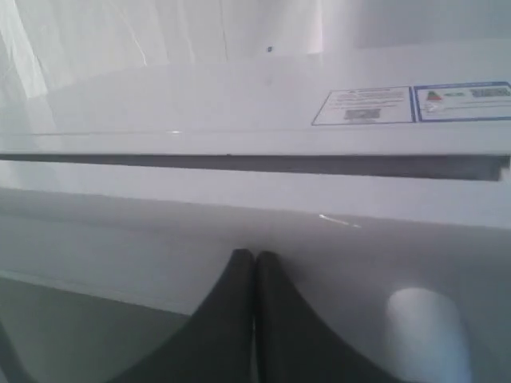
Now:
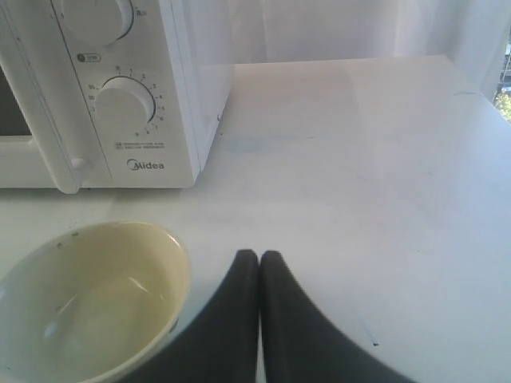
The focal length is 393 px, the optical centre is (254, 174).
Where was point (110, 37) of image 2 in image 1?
out of view
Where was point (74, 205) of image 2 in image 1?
out of view
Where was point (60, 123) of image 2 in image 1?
out of view
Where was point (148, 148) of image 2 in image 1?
out of view
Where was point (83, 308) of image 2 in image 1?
out of view
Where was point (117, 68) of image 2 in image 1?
out of view
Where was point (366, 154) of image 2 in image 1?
out of view
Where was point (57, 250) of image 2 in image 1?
out of view
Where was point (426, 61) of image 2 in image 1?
out of view
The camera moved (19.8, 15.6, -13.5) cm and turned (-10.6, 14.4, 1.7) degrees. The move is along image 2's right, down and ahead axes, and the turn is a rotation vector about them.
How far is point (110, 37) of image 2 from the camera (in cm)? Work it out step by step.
Same point in image 1: out of view, so can't triangulate
Estimated depth ≈ 28.6 cm
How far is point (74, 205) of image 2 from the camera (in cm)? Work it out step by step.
Same point in image 1: out of view, so can't triangulate
Estimated depth ≈ 40.1 cm
